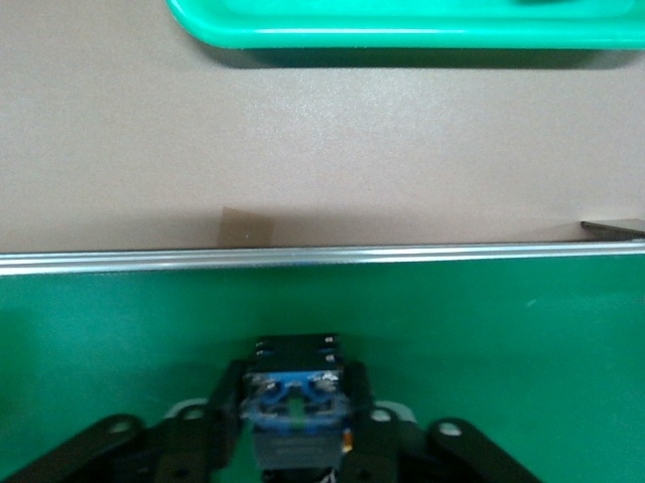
the dark-bodied button @ (294,397) z-depth = 13.2 centimeters.
measured depth of the surface at (420,187) = 21.5 centimeters.
the surface at (589,281) depth (from camera) = 15.4 centimeters.
